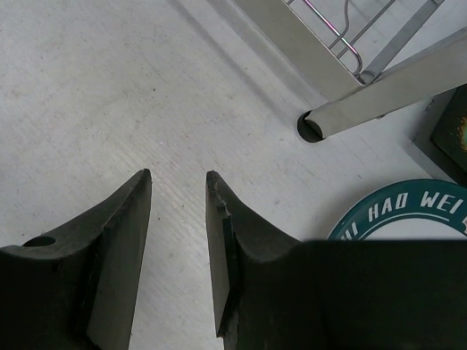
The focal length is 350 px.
Operator: Give the horizontal offset in the image from the fingertips to the plate located at <422, 209>. In cm, please.
Robot: right by 17.1 centimeters
Operator: What is the depth value of the plate located at <422, 209> (cm)?
Robot: 24.8 centimeters
